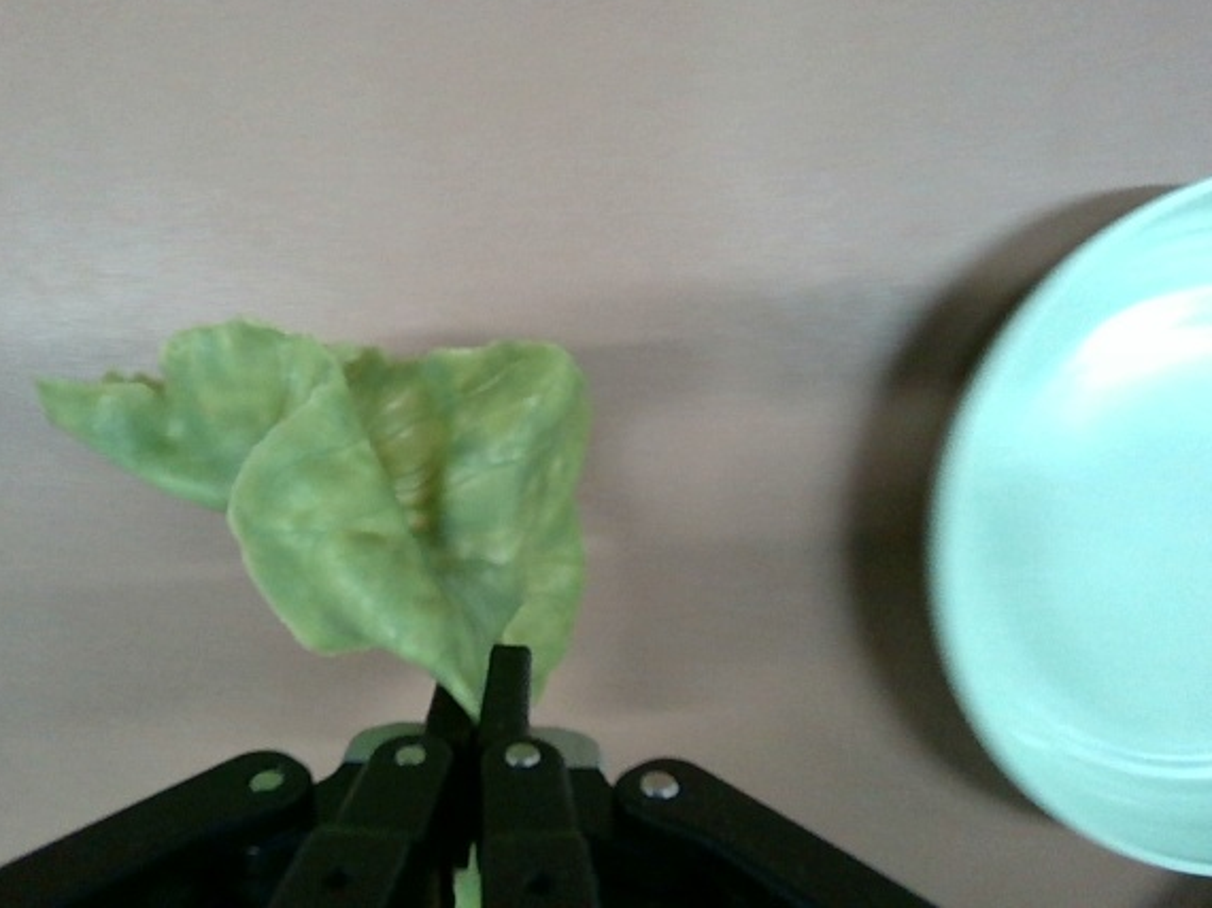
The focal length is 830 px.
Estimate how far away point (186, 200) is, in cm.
21.5
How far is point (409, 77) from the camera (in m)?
0.216
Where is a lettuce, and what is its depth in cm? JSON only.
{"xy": [392, 492], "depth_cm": 13.6}
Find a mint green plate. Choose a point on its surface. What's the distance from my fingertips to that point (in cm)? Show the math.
Where the fingertips would meet: pixel (486, 718), depth: about 16.4 cm
Mint green plate: pixel (1072, 494), depth: about 23.6 cm
Forward = object depth - fingertip depth = 23.6 - 16.4 = 7.2 cm
Right of the fingertips: about 16.4 cm
Down from the fingertips: about -3.7 cm
Distance = sqrt(forward^2 + right^2 + down^2) = sqrt(7.2^2 + 16.4^2 + (-3.7)^2) = 18.3 cm
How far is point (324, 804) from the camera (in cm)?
11.5
